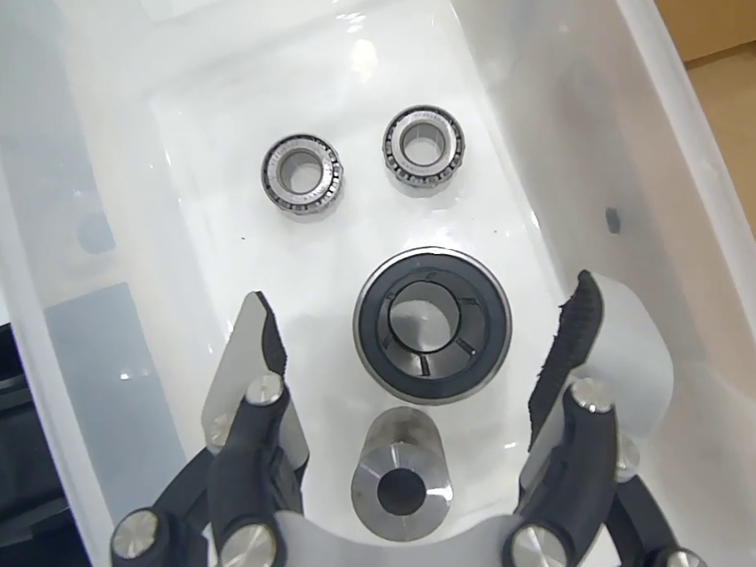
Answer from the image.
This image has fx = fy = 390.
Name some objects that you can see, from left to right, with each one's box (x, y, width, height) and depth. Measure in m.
silver roller bearing: [262, 135, 81, 80]; 0.185 m
metal cylinder: [351, 407, 102, 135]; 0.142 m
silver roller bearing: [383, 106, 82, 82]; 0.187 m

